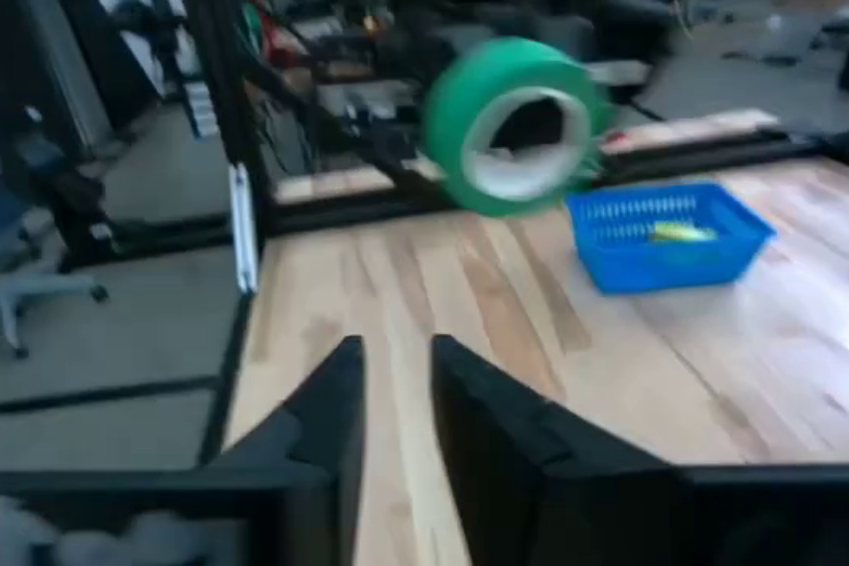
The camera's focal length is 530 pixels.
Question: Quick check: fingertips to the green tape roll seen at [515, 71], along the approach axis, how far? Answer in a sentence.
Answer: In the pointing direction, the distance still to close between the jaws and the green tape roll seen at [515, 71] is 125 mm.

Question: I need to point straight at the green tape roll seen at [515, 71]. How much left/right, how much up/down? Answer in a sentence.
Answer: Depth aside, aligning with the green tape roll seen at [515, 71] needs a move of 50 mm to the right and 59 mm up.

